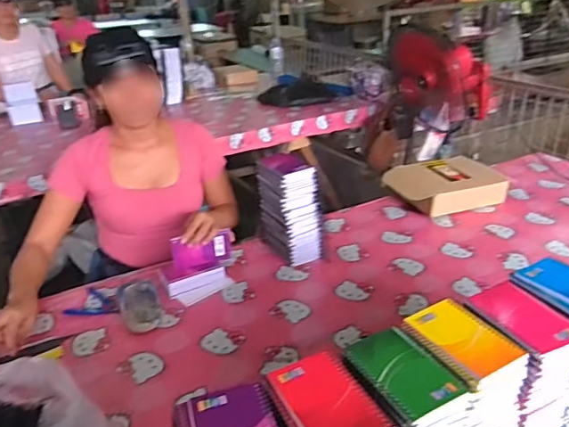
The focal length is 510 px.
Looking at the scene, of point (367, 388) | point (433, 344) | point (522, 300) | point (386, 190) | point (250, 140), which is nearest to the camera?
point (367, 388)

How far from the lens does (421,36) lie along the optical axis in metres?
1.913

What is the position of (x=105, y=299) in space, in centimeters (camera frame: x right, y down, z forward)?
(-41.8, 20.0, 120.7)

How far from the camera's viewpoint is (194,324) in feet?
3.635

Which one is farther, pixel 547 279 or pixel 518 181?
pixel 518 181

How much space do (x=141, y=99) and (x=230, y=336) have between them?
0.608 meters

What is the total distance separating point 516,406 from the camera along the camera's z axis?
661 millimetres

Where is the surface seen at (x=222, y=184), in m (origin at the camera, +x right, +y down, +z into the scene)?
(-0.175, -0.083, 1.443)

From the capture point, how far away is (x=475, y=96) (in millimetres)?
2164

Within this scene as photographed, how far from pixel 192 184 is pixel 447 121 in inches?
54.25

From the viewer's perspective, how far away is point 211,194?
1.427m

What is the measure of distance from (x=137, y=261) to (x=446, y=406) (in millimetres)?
1053

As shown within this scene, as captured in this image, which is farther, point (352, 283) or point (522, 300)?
point (352, 283)

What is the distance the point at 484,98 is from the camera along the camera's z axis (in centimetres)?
215.8

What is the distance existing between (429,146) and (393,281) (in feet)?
4.578

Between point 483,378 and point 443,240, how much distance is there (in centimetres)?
82.6

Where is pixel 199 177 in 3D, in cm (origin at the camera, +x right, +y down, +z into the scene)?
(-23.3, -9.8, 140.3)

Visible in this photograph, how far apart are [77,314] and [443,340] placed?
0.839 metres

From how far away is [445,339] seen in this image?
65.4 centimetres

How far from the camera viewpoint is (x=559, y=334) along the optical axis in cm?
63.9

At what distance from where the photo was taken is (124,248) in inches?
55.50

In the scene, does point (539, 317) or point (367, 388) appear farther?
point (539, 317)

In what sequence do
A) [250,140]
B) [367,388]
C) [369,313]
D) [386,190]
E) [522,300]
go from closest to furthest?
[367,388] → [522,300] → [369,313] → [386,190] → [250,140]
